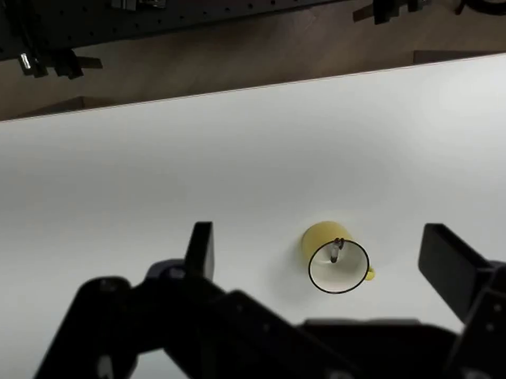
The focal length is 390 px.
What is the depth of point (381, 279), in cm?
70.2
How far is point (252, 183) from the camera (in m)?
0.62
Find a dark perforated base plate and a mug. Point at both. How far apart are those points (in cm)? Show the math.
Dark perforated base plate: pixel (145, 23), depth ≈ 51.2 cm
Mug: pixel (320, 237), depth ≈ 61.0 cm
Difference across the image ≈ 38.7 cm
Depth difference = 61.0 - 51.2 = 9.8 cm
Straight-line distance = √(difference across the image² + depth difference²) = √(38.7² + 9.8²) = 39.9 cm
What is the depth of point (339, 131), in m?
0.60
